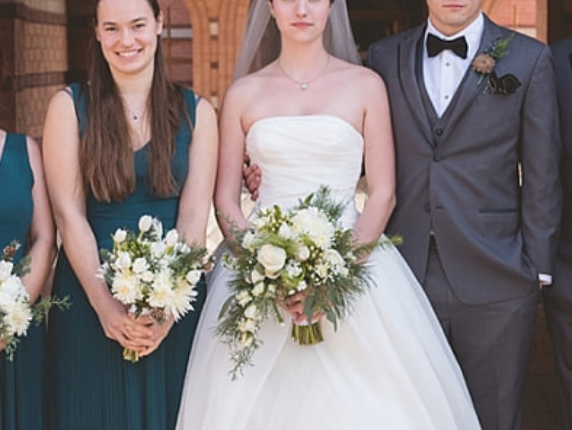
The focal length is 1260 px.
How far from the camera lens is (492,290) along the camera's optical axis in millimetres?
4168

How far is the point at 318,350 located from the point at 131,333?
1.90 ft

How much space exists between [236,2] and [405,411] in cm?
1304

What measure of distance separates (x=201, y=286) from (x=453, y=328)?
2.83 feet

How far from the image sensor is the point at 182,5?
17771mm

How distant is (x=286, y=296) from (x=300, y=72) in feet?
2.77

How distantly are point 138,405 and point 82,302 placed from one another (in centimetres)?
38

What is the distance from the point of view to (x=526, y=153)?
4.14 m

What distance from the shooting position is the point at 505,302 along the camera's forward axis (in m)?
4.18

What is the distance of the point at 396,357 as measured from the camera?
3938mm

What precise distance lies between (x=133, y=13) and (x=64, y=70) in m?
7.43

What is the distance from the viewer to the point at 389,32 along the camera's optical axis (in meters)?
18.9

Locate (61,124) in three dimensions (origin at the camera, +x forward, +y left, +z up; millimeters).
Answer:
(4026, 712, 288)

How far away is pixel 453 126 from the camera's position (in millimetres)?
4115

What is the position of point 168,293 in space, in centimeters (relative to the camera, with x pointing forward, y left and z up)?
(372, 34, -23)

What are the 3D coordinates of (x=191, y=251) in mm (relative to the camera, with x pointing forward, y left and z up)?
(3826, 285, -109)

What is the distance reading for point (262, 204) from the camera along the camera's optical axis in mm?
4097

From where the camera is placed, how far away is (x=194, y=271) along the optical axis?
3828 mm
